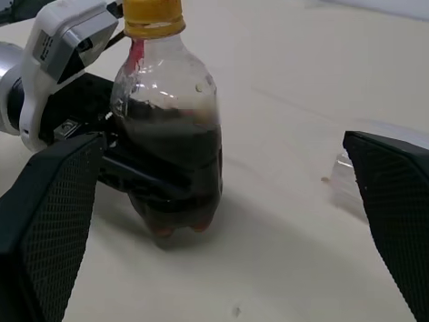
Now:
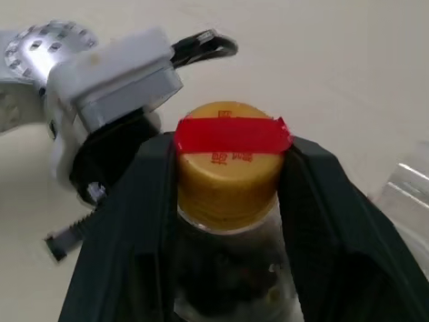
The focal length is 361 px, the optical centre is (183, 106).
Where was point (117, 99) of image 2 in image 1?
moved
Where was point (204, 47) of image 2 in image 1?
moved
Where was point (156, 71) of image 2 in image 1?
moved
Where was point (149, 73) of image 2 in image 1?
moved
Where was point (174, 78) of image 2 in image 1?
moved
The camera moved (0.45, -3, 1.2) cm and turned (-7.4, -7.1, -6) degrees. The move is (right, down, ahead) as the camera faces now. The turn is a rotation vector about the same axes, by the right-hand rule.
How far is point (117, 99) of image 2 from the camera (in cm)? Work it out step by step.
In image 1: it moved, so can't triangulate
Estimated depth ≈ 13.4 cm
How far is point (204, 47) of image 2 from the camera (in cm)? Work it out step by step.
In image 1: it moved, so can't triangulate
Estimated depth ≈ 17.4 cm
